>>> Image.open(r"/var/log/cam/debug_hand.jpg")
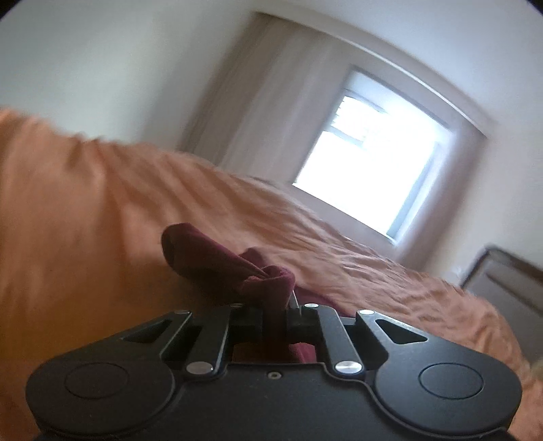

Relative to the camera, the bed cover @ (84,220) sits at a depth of 8 inches.
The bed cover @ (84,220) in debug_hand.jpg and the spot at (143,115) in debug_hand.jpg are 84 inches apart.
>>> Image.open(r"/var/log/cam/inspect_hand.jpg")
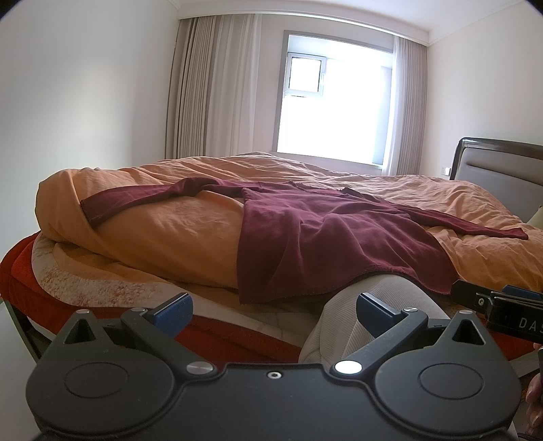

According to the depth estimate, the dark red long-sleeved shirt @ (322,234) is 15 inches from the camera.
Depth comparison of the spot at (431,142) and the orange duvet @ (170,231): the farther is the spot at (431,142).
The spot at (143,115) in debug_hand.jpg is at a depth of 72 inches.
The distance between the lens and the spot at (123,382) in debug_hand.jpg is 2 inches.
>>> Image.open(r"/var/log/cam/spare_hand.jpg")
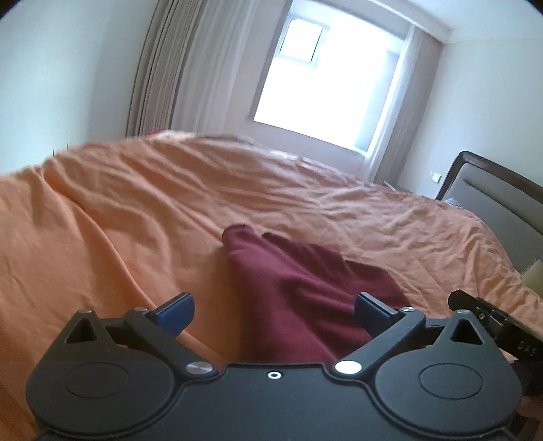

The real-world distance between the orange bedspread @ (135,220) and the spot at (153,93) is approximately 104 inches.
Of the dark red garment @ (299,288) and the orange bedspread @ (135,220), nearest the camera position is the dark red garment.
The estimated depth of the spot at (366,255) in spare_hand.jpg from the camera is 19 inches.
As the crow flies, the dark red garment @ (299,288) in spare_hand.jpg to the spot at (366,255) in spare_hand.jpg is 11 inches.
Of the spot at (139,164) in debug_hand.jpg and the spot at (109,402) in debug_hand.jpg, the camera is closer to the spot at (109,402) in debug_hand.jpg.
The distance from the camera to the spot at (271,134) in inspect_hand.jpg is 116 inches.
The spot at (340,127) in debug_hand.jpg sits 127 inches from the camera.
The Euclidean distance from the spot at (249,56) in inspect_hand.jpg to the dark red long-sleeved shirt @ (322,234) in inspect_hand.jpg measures 119 inches.
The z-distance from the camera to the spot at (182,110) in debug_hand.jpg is 92 inches.
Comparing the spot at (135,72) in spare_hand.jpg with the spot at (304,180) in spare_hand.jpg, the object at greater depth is the spot at (135,72) in spare_hand.jpg.
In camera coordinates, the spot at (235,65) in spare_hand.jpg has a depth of 85 inches.
